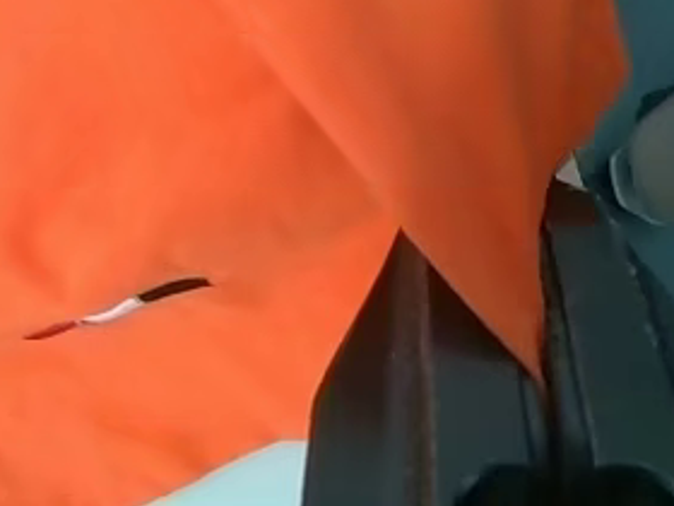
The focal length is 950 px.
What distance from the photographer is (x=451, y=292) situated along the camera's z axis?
7.2 centimetres

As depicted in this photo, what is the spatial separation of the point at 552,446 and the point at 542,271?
0.044 ft

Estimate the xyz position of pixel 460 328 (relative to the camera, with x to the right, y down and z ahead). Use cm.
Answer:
(0.9, 0.5, 7.0)

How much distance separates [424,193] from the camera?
70 mm

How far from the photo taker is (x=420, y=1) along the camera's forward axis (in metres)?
0.068

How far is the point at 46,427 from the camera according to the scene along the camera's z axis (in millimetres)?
196

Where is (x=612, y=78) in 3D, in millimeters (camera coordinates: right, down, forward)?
(27, -17, 90)

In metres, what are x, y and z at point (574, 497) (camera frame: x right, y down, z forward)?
(0.016, 0.017, 0.066)

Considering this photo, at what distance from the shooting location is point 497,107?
72 mm

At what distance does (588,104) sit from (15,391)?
146 millimetres

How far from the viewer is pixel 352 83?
67 millimetres

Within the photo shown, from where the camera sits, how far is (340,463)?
6.6 cm

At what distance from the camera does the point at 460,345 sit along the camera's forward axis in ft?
0.228

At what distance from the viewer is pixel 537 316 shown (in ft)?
0.236
